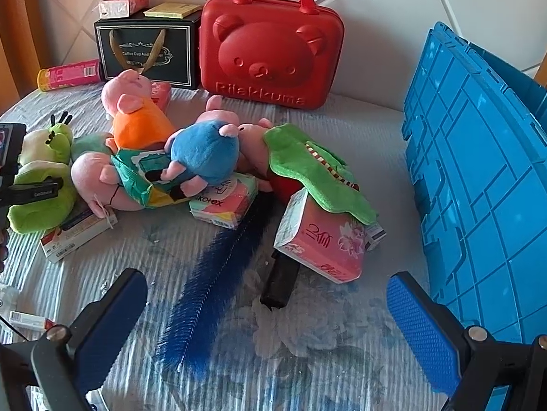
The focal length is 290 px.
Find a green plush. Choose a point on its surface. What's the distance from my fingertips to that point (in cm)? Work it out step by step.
Where the fingertips would meet: pixel (266, 269), depth ≈ 12.9 cm
Green plush: pixel (312, 167), depth ≈ 38.4 cm
Ahead = object depth − fingertip depth = 38.4 − 12.9 = 25.5 cm
Right of the fingertips ≈ 6.3 cm
Down from the fingertips ≈ -6.6 cm
Total distance = √(ahead² + right² + down²) = √(25.5² + 6.3² + (-6.6)²) = 27.1 cm
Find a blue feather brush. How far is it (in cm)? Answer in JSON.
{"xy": [218, 270], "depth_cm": 36.8}
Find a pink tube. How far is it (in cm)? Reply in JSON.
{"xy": [70, 75], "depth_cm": 62.0}
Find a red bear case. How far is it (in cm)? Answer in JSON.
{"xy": [269, 44], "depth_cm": 51.7}
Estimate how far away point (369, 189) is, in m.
0.527
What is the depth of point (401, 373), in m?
0.313
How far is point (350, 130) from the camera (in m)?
0.640
